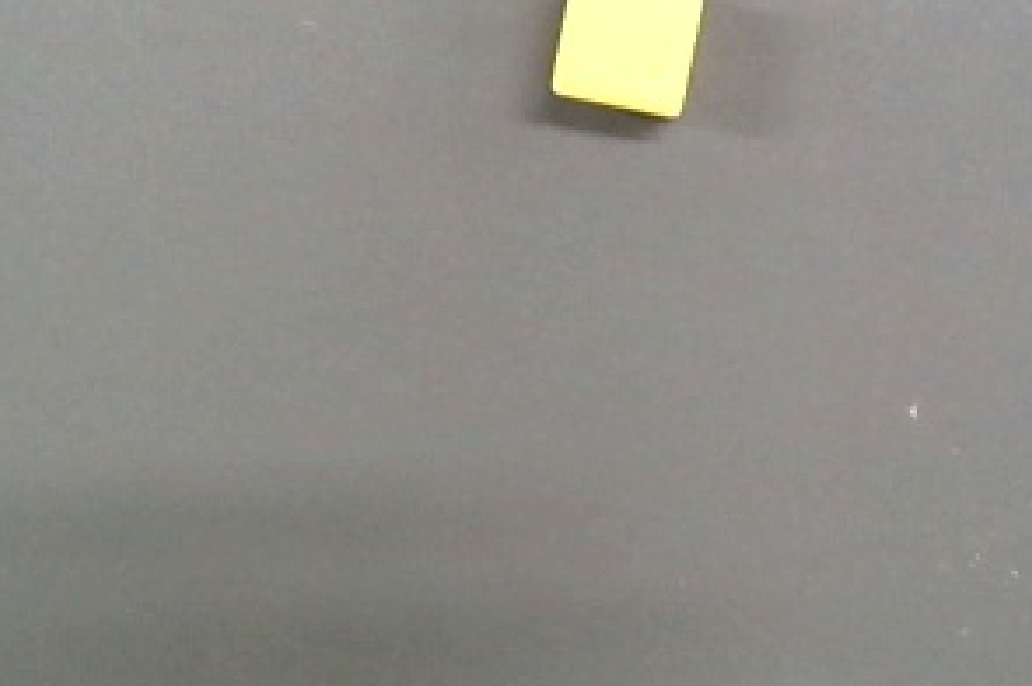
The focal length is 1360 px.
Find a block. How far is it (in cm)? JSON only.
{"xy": [634, 26], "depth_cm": 50.6}
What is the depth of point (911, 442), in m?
0.582
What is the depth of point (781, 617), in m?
0.596
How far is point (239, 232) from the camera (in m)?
0.574
